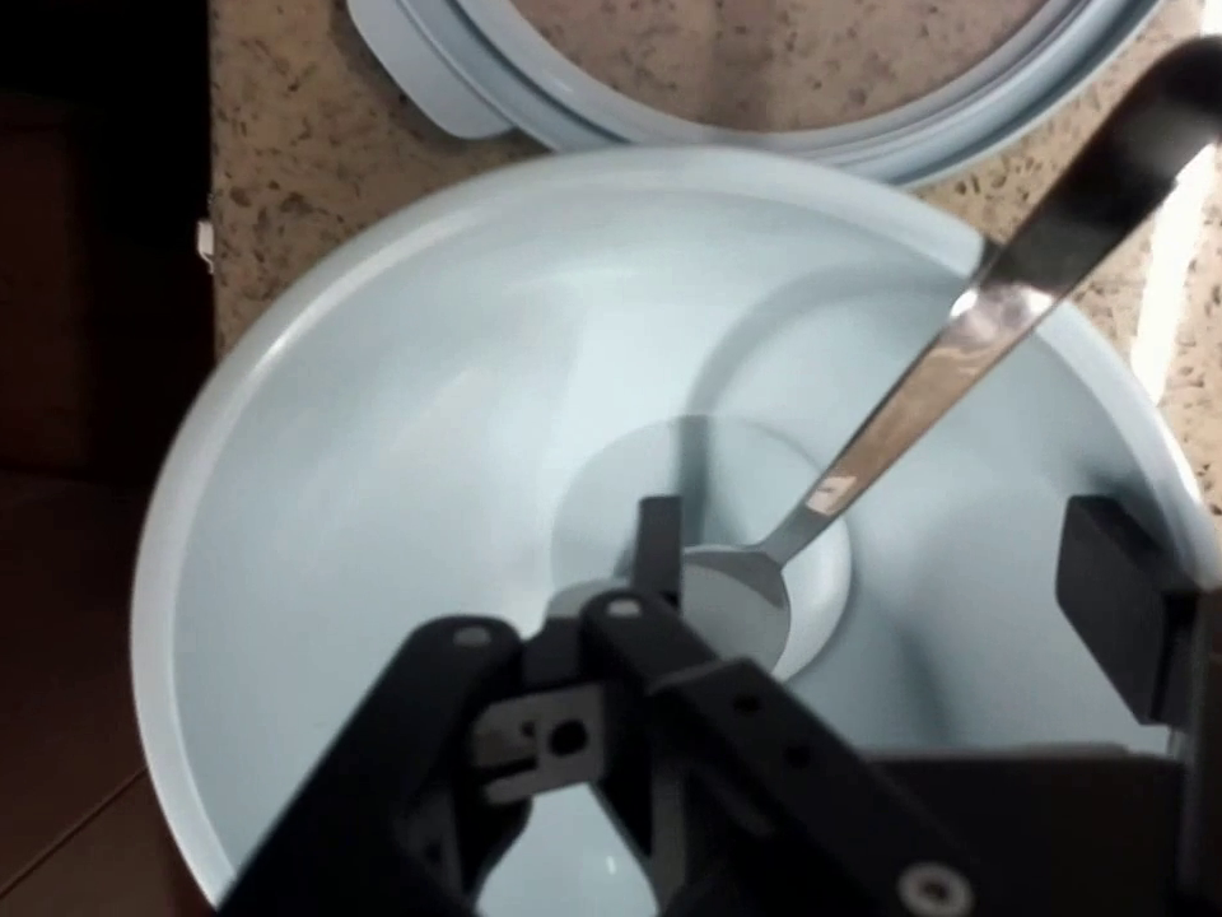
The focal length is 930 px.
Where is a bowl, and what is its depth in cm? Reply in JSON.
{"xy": [623, 326], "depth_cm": 18.8}
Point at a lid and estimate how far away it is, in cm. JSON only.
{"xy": [782, 74], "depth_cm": 20.9}
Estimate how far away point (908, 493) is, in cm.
21.5
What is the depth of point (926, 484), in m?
0.210
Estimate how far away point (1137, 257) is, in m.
0.216
